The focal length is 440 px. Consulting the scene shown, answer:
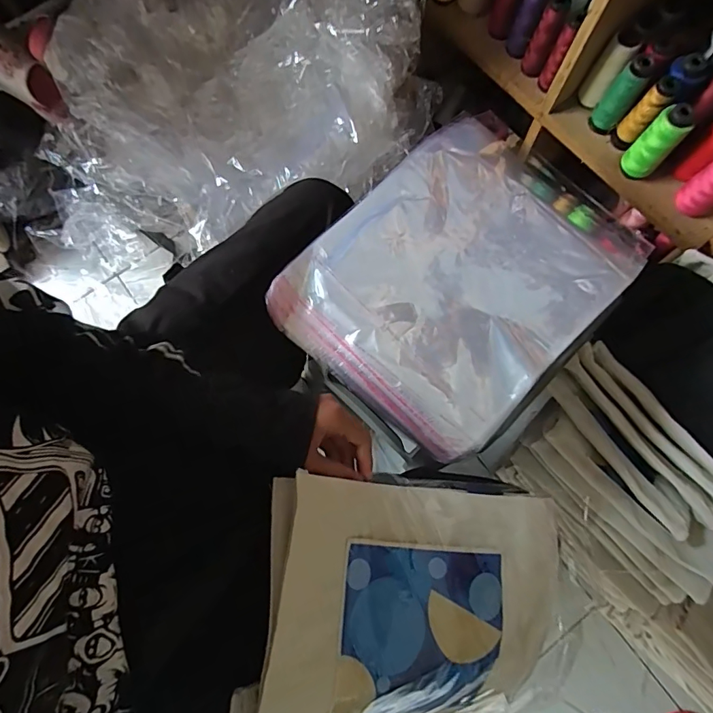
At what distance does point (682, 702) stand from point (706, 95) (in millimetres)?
1049

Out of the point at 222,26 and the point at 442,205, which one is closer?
the point at 442,205

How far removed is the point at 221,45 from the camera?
764 millimetres

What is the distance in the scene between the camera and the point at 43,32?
81.4cm

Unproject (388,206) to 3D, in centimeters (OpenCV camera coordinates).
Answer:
(3.8, -17.7, 52.3)

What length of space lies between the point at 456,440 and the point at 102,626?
0.337 metres

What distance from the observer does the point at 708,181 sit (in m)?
0.626

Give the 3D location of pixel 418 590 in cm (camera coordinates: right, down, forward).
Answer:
(5.5, 20.8, 39.4)

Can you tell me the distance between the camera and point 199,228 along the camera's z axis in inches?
25.71

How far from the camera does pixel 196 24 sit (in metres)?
0.773

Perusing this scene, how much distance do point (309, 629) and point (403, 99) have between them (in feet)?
2.413

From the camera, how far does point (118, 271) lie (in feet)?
3.457

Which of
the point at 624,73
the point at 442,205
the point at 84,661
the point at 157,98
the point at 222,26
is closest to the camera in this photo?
the point at 84,661

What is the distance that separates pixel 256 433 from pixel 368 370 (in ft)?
0.477

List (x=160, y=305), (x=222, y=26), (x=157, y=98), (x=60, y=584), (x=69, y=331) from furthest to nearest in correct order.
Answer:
(x=222, y=26) > (x=157, y=98) > (x=160, y=305) > (x=69, y=331) > (x=60, y=584)

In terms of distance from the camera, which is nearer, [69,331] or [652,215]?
[69,331]

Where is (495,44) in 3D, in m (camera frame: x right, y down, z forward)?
(0.244, -0.547, 0.776)

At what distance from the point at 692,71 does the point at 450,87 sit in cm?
57.7

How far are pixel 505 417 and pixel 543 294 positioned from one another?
148 millimetres

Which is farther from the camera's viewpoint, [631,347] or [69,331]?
[631,347]

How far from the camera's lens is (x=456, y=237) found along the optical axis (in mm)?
519

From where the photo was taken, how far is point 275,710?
329mm

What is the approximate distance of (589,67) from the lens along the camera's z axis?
26.96 inches
